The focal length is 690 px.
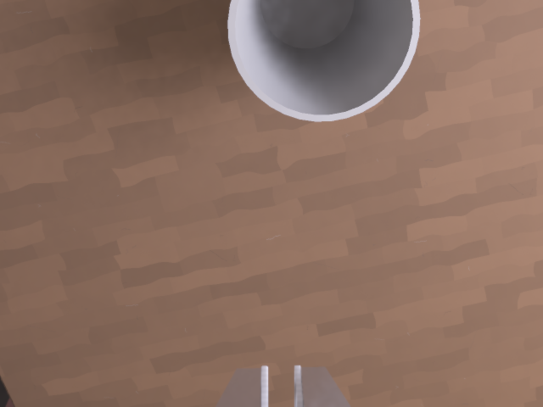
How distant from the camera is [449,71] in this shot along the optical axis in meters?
0.391

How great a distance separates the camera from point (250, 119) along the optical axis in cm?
39.8

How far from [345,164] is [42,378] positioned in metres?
0.247

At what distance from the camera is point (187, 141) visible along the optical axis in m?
0.402

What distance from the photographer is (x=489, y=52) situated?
38.8cm

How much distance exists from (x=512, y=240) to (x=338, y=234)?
0.363ft

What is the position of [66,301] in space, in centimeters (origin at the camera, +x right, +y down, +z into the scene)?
(-13.0, 6.2, 44.2)

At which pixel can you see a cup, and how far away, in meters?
[322, 52], 0.370 meters

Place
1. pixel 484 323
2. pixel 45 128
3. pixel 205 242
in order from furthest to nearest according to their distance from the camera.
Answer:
pixel 484 323
pixel 205 242
pixel 45 128

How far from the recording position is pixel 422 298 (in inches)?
17.71

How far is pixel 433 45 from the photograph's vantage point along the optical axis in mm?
385

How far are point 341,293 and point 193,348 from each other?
4.11 inches

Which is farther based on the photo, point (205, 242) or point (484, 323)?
point (484, 323)

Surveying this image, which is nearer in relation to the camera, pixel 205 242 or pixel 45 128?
pixel 45 128

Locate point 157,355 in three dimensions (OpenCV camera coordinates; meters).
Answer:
(-0.075, 0.101, 0.461)

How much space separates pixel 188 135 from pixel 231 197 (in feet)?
0.151

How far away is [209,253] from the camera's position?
43.2cm

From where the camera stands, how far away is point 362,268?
17.31 inches
